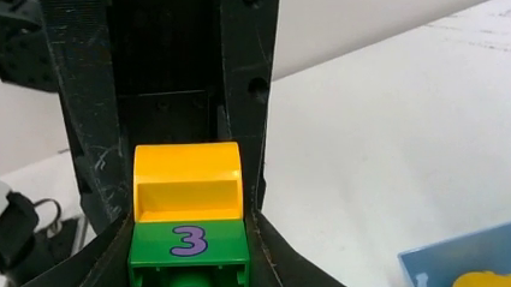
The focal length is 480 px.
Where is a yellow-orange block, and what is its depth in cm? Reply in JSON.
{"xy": [188, 183], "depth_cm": 13.8}
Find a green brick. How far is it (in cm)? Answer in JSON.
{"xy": [188, 264], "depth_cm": 11.8}
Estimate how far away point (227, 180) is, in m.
0.139
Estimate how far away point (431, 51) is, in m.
0.676
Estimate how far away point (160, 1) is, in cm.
17.6
